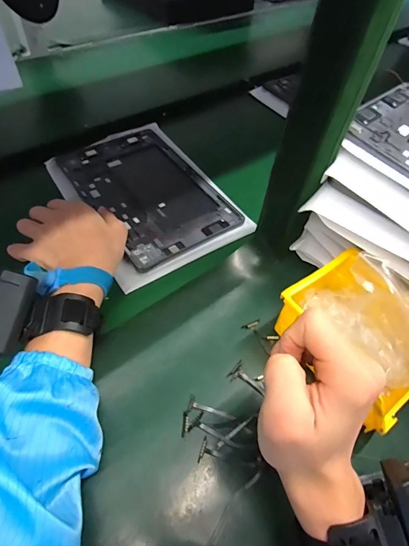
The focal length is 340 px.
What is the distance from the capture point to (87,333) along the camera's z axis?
0.304 m

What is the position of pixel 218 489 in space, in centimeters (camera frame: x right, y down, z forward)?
(1.2, 18.0, 28.5)

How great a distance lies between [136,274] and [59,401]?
18.2 centimetres

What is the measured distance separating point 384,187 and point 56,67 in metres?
0.773

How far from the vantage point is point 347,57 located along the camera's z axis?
24.4 cm

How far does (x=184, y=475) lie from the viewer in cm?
28.9

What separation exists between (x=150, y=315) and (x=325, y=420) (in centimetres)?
22.1

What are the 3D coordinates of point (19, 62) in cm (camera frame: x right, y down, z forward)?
(-38.2, -43.5, 71.0)

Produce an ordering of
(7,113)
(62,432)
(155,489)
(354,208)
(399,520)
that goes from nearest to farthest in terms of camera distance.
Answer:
1. (399,520)
2. (62,432)
3. (155,489)
4. (354,208)
5. (7,113)

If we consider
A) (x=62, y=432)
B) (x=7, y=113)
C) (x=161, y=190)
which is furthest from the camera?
(x=7, y=113)

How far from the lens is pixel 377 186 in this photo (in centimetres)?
32.8

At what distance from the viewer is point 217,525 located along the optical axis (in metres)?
0.272

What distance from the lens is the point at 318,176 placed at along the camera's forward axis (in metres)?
0.332

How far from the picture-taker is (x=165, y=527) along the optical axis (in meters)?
0.271

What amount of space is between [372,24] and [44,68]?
2.489 ft

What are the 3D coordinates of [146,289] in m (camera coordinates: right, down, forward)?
(-0.066, 0.019, 0.395)

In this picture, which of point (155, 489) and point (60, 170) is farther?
point (60, 170)

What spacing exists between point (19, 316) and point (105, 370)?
0.091 metres

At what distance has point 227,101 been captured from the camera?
2.230 feet

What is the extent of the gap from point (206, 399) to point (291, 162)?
0.239 meters

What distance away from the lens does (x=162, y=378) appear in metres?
0.329

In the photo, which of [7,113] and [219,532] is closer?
[219,532]
